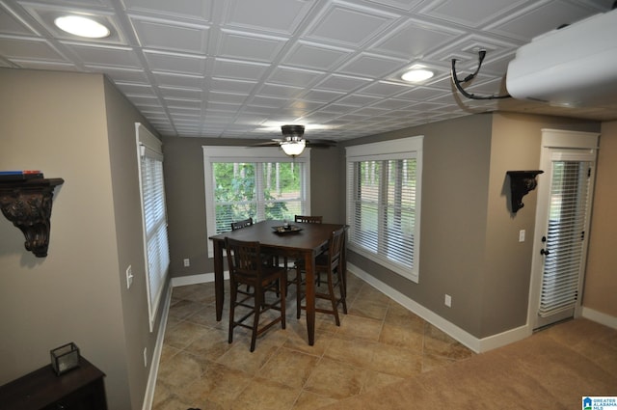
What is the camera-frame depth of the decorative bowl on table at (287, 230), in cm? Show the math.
Opposite edges: (273, 230), (301, 228)
Actual size across the line of sight ≈ 37.9 cm
Size in the image = √((301 - 273)² + (230 - 228)²) = 28 px
Focal length ≈ 280 px
Distance from the camera = focal length · actual size / size in the image = 280 · 37.9 / 28 = 379.0 cm
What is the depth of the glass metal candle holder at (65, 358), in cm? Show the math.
Opposite edges: (50, 364), (80, 352)
Actual size across the line of sight ≈ 16.8 cm
Size in the image = √((80 - 50)² + (364 - 352)²) = 32 px
Distance from the camera = focal length · actual size / size in the image = 280 · 16.8 / 32 = 147.0 cm
